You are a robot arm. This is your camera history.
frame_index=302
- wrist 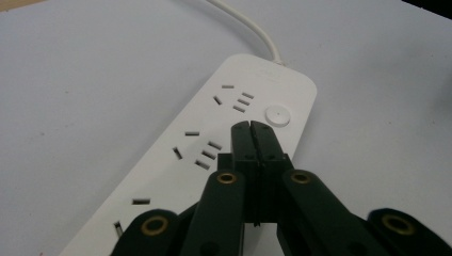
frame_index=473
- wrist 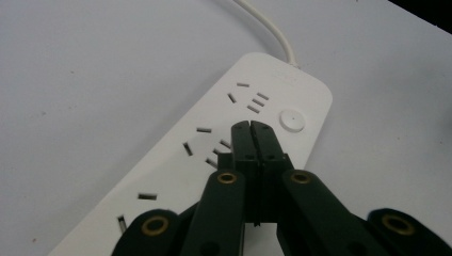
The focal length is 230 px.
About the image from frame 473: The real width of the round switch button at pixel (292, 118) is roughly 14 millimetres.
